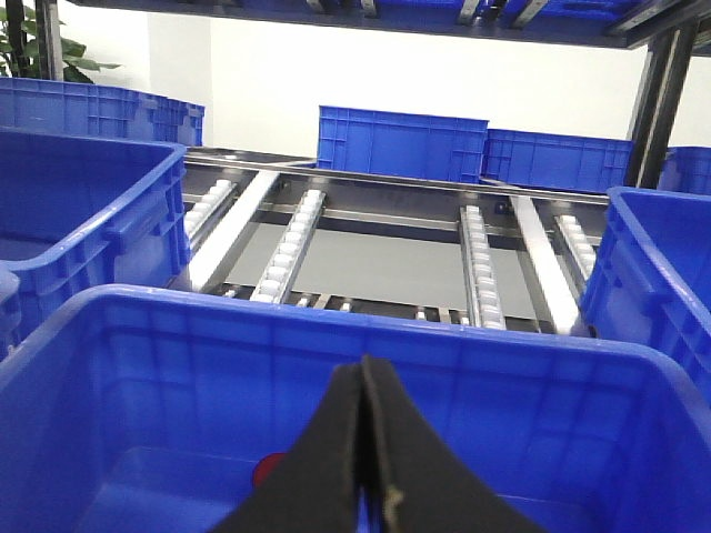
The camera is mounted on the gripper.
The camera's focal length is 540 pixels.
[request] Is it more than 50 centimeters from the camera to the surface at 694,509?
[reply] Nope
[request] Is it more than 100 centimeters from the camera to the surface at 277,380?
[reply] Nope
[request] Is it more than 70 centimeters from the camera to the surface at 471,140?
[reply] Yep
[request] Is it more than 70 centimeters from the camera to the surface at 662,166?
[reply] Yep
